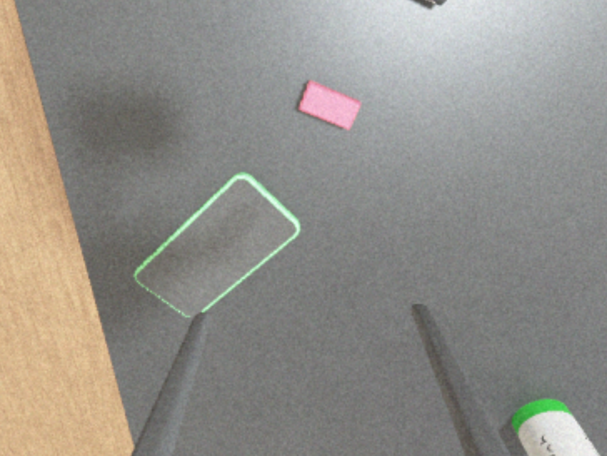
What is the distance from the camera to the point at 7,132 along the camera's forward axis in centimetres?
105.0

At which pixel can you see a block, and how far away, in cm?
(329, 104), 26.9 cm

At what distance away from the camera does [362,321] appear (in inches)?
14.99

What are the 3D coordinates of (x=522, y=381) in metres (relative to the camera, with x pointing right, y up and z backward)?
(0.241, -0.168, -0.423)

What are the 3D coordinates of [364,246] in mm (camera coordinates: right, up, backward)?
(54, -16, -339)

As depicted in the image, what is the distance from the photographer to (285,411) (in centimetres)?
44.6

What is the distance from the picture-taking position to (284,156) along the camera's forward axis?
0.983 feet

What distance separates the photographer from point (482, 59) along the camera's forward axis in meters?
0.267

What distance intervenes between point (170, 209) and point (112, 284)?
102 mm

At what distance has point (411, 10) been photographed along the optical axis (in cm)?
25.3

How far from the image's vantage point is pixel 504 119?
11.30 inches

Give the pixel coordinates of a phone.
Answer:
[217, 246]

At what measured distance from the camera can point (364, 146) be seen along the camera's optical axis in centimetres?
29.6
